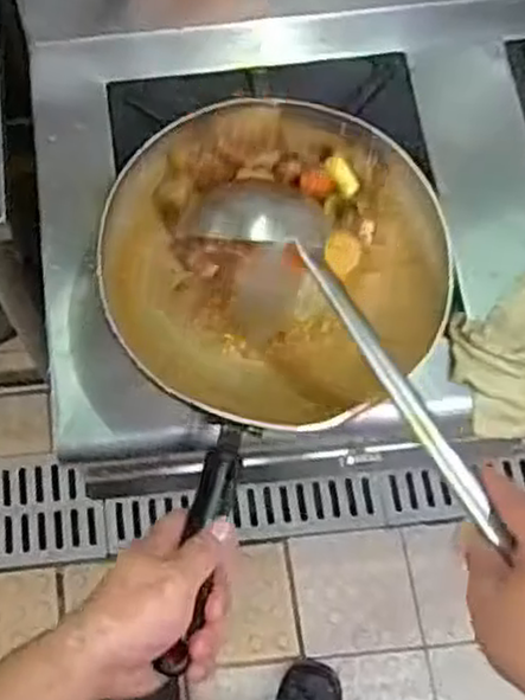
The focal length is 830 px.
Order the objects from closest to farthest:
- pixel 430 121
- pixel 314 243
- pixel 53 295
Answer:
pixel 314 243 < pixel 53 295 < pixel 430 121

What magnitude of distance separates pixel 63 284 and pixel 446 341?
35.3 centimetres

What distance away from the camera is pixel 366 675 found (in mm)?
1439

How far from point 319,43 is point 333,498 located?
893 mm

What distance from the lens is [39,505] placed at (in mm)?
1477

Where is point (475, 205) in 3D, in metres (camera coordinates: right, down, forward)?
(0.200, -0.139, 0.830)

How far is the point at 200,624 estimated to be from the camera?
55.4cm

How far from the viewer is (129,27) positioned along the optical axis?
0.834 metres

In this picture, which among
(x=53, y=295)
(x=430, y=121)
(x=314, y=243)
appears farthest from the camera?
(x=430, y=121)

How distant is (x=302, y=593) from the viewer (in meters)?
1.472

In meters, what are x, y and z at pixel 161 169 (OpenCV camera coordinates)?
(-0.089, -0.155, 0.707)

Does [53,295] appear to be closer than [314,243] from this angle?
No

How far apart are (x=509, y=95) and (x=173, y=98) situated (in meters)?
0.336

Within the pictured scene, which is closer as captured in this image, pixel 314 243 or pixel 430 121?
pixel 314 243

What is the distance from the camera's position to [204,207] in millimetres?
686

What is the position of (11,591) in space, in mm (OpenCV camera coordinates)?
(-447, 428, 1423)

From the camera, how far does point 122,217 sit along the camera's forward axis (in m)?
0.710

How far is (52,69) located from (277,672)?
3.517ft

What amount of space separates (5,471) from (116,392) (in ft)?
2.782

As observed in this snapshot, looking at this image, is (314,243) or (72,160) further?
(72,160)

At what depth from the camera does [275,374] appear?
72.9cm

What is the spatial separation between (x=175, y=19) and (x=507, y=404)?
19.60 inches

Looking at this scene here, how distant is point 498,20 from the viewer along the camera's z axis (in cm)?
89.9
